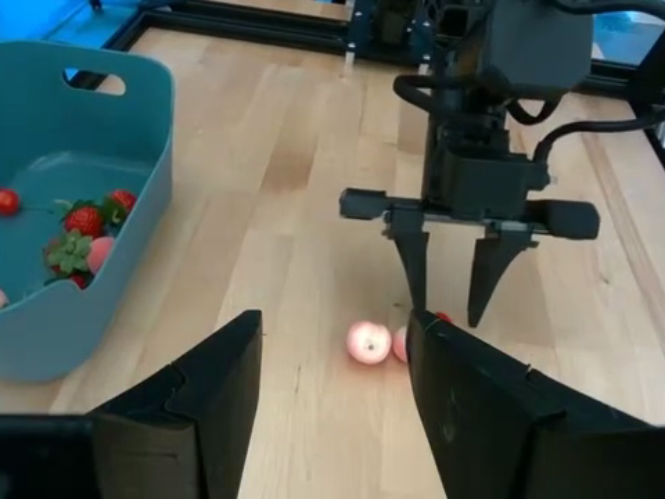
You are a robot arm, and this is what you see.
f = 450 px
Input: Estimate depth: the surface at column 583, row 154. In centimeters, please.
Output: 57.9
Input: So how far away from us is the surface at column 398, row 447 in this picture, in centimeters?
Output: 31.9
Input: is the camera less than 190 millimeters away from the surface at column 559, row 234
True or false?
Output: False
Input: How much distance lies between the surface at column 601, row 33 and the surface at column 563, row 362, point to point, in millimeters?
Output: 633
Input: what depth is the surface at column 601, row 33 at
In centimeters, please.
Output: 76.3
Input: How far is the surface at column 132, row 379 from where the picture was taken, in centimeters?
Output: 32.1
